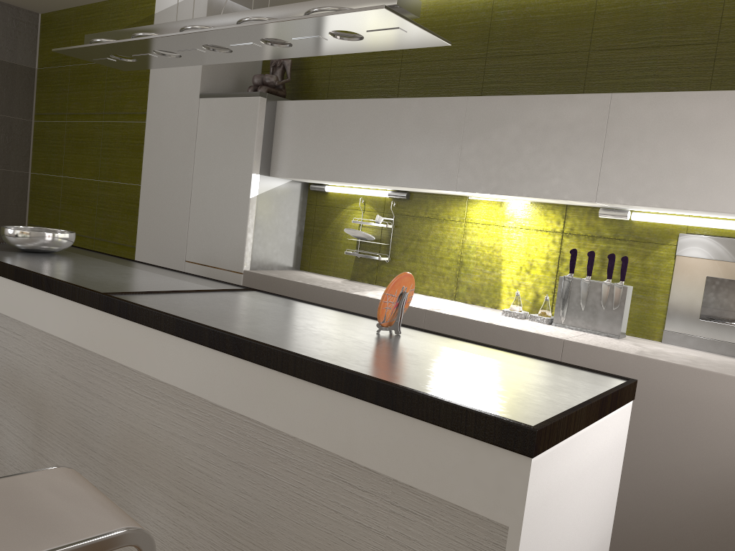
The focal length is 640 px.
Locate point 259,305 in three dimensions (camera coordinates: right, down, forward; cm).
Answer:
(-37, 10, 217)

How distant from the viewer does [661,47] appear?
2.70m

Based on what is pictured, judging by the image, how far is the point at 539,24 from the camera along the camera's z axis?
3027 mm

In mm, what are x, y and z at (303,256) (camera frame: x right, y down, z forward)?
(-401, -119, 3972)

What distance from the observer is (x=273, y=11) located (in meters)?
1.95

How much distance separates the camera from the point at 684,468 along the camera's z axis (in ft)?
7.32

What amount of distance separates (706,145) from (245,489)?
1.98 m

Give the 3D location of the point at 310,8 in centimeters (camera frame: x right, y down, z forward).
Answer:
(-17, -78, 185)

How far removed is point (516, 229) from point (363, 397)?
6.36ft

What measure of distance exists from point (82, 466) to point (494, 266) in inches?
80.3

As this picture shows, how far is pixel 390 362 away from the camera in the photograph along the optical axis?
1.55m

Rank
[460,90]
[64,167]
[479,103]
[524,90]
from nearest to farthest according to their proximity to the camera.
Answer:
[479,103] < [524,90] < [460,90] < [64,167]

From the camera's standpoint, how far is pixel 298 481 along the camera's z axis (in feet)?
5.86

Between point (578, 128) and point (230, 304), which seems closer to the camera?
point (230, 304)

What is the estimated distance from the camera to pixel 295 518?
5.89ft

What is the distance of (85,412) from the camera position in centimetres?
248

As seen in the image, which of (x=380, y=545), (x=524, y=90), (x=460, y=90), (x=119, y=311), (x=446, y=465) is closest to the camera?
(x=446, y=465)

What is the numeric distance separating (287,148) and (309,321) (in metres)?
1.83

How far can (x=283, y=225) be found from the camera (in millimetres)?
3818

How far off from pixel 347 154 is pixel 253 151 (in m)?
0.60

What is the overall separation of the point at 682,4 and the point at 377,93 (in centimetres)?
159

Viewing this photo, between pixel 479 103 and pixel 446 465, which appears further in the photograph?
pixel 479 103

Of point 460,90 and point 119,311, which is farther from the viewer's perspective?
point 460,90
